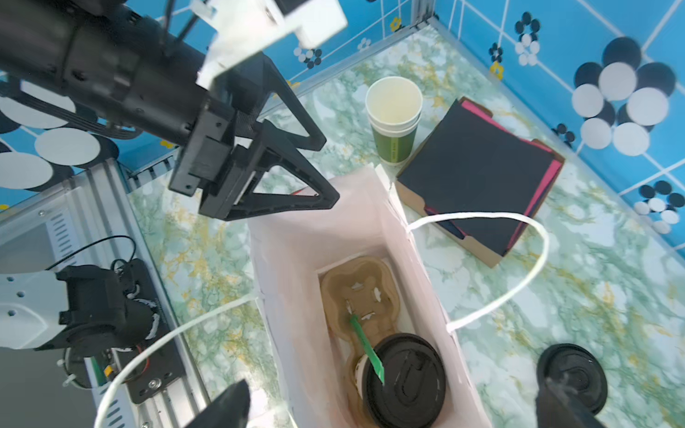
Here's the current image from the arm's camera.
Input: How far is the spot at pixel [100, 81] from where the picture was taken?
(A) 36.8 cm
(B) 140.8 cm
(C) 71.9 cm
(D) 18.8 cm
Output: D
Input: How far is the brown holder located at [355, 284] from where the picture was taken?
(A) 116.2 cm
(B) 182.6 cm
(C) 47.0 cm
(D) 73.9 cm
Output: C
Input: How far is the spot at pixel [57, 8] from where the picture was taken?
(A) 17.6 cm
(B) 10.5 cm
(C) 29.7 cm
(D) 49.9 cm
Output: A
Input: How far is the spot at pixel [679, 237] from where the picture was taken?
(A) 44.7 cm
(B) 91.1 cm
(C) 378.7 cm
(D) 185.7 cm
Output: A
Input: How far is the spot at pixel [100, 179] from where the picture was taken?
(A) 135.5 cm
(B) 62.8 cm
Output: B
